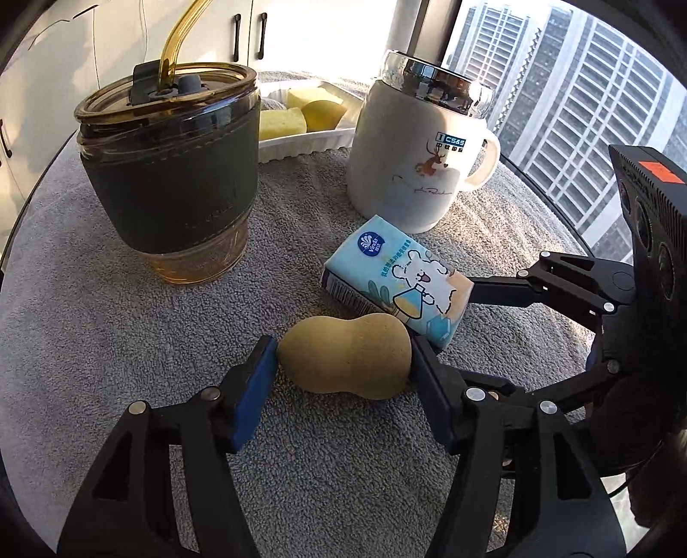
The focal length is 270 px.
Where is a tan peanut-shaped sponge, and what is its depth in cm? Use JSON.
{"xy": [361, 357], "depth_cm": 10.1}
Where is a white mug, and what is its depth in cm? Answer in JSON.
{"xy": [421, 132], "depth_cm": 12.9}
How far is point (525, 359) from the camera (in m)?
0.147
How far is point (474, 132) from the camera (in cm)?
13.0
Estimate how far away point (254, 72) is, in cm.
8.8
